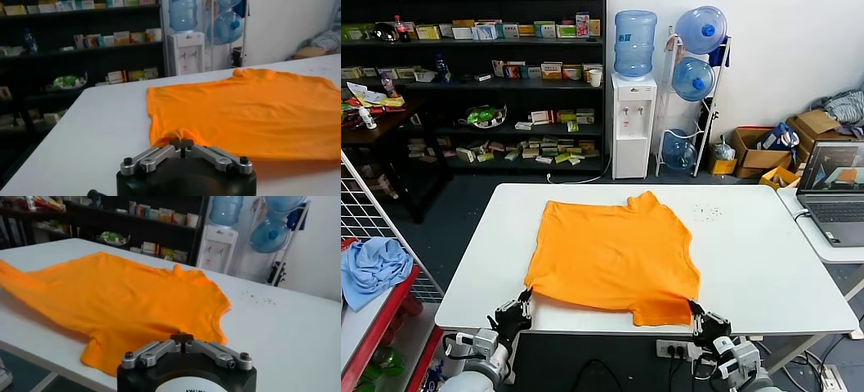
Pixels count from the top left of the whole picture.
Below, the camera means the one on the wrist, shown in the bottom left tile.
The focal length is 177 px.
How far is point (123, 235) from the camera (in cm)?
212.3
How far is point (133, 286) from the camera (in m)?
0.518
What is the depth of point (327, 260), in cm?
165.5
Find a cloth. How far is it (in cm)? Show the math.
Pixel: (117, 296)
Edges: (48, 318), (230, 304)
Span in pixels = sqrt((230 - 48)^2 + (318 - 304)^2) = 183 px
Actual span ≈ 42.6 cm
Depth = focal length * actual span / span in pixels = 177 * 42.6 / 183 = 41.2 cm
